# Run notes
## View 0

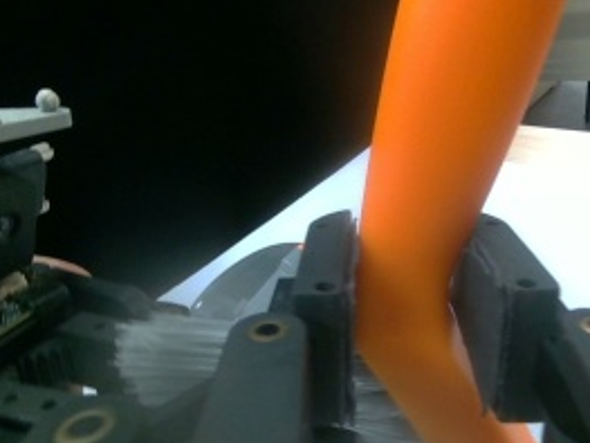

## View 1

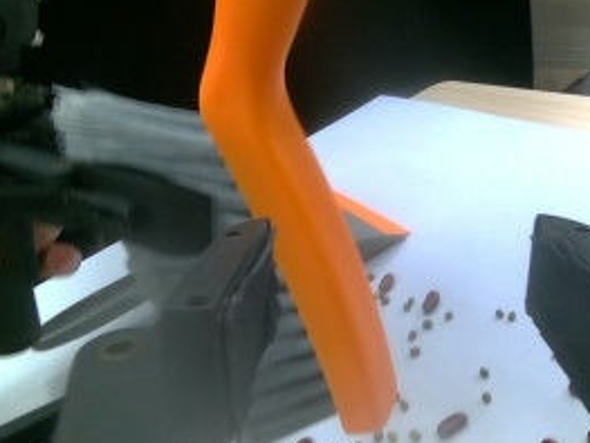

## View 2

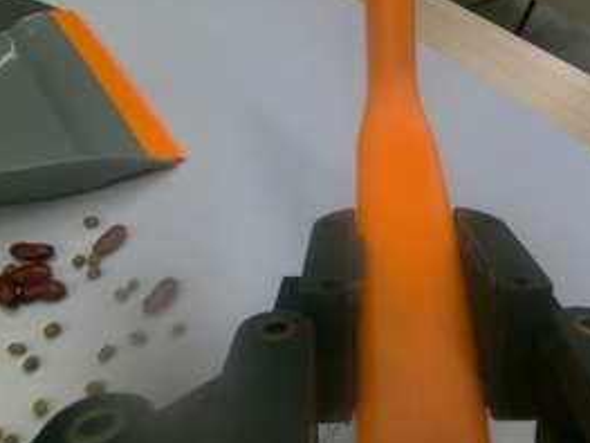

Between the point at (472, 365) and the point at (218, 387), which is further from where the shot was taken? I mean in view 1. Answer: the point at (472, 365)
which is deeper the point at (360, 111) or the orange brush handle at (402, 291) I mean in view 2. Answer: the point at (360, 111)
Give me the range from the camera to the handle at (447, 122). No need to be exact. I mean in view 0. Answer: approximately 7 cm
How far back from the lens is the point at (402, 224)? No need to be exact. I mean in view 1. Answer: approximately 36 cm
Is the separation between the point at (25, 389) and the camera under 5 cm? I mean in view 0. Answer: no
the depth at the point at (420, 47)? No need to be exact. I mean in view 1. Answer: approximately 103 cm
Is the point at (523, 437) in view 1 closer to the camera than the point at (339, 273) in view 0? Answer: no
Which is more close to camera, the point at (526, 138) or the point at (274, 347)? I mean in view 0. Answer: the point at (274, 347)
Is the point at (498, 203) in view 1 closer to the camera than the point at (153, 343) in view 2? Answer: no
